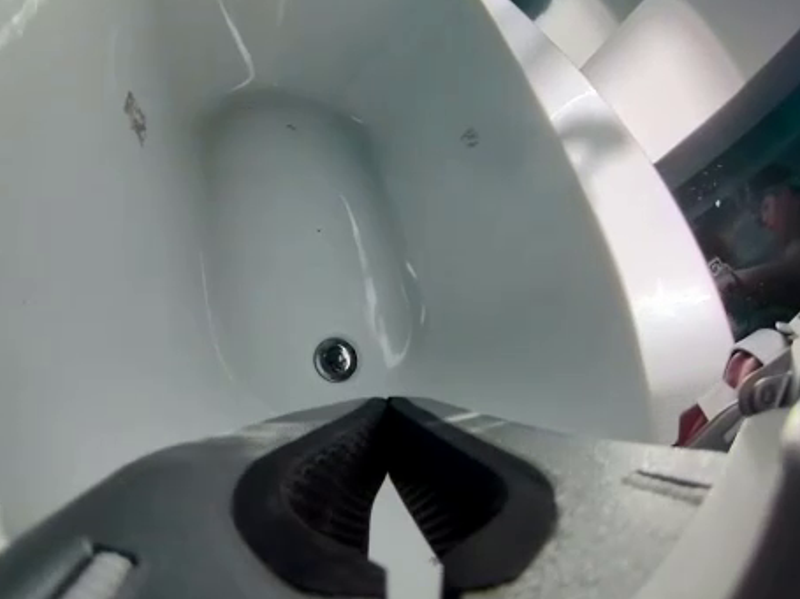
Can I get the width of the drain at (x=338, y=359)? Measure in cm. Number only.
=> 6.8
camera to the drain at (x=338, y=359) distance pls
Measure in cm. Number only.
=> 39.8
